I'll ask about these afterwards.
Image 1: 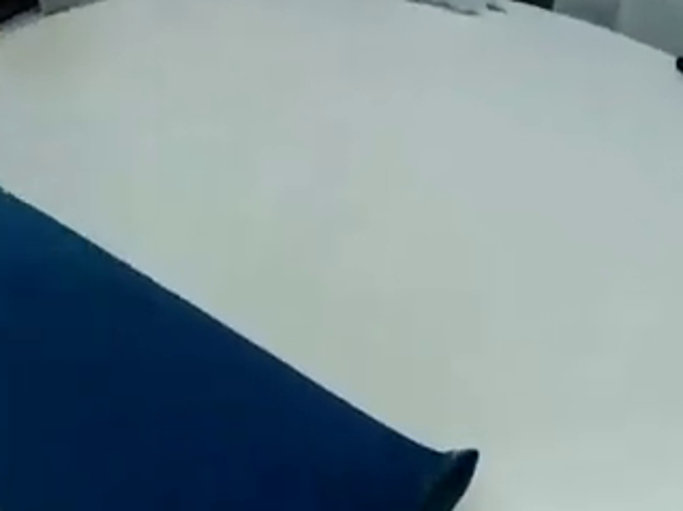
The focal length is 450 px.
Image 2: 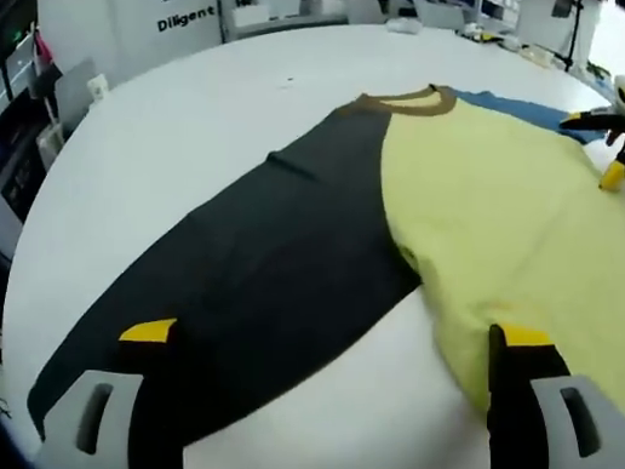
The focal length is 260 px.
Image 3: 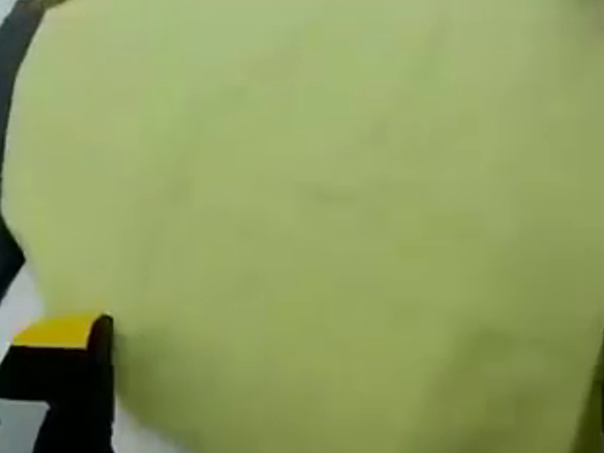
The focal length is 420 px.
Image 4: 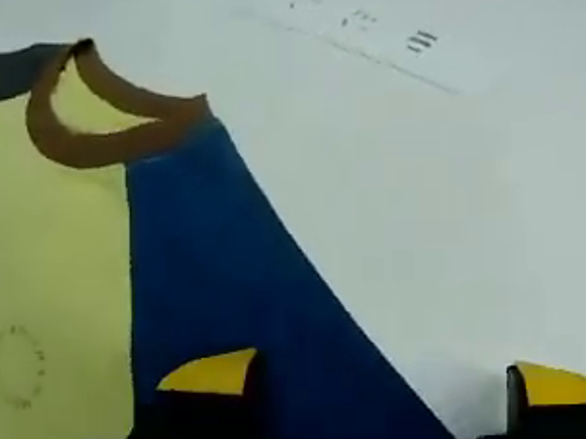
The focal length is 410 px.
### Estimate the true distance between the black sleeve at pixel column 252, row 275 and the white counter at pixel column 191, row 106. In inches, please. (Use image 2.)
approx 11.6 in

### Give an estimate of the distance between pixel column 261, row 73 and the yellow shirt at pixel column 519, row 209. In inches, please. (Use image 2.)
Roughly 16.2 in.

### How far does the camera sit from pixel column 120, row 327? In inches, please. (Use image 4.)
Close to 5.4 in.

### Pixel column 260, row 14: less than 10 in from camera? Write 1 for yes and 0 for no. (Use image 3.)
1

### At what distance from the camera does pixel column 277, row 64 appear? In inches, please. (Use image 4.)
Maybe 8.4 in.

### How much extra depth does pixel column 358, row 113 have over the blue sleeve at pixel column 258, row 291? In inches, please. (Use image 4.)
Roughly 1.9 in farther from the camera.

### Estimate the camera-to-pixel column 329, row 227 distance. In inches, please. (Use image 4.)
About 6.2 in from the camera.

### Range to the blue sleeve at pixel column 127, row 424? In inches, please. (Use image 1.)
Somewhere near 5.2 in.

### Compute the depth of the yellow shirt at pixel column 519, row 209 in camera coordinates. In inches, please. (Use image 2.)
Looks like 5.9 in.

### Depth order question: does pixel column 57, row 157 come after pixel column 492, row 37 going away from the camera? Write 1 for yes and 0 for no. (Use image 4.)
0

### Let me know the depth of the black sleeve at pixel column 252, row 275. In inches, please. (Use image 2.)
About 5.4 in.

